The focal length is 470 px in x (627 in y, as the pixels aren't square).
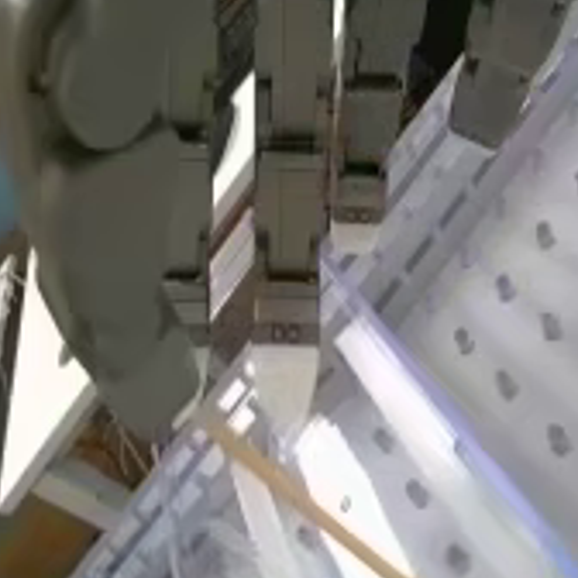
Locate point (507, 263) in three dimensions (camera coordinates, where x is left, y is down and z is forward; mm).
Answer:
(-101, -9, 222)

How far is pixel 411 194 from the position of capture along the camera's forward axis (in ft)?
0.847

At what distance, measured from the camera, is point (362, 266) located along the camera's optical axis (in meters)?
0.256

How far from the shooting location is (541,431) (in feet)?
0.593

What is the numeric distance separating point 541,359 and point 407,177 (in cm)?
10.4

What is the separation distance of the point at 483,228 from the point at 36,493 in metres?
0.600

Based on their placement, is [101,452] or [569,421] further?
[101,452]

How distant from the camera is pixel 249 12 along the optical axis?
75.3 centimetres

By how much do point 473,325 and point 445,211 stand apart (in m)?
0.054

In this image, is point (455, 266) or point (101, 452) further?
point (101, 452)

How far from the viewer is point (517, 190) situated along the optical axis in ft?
0.774

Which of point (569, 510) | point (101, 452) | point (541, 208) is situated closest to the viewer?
point (569, 510)

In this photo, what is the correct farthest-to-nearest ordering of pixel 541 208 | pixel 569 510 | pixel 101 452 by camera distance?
1. pixel 101 452
2. pixel 541 208
3. pixel 569 510

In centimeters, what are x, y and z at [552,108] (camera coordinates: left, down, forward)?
(-13.1, -6.8, 23.7)

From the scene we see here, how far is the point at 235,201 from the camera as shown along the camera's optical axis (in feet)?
1.870

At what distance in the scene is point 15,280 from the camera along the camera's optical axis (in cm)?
115.1

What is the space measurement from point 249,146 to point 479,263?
15.29 inches

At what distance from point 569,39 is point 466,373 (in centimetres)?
13.9

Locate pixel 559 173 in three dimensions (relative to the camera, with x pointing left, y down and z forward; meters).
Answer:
(-0.126, -0.041, 0.224)

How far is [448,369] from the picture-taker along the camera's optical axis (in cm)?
21.8

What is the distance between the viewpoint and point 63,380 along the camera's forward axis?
0.617 m

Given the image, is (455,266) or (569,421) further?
(455,266)

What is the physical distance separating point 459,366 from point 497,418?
0.026 m
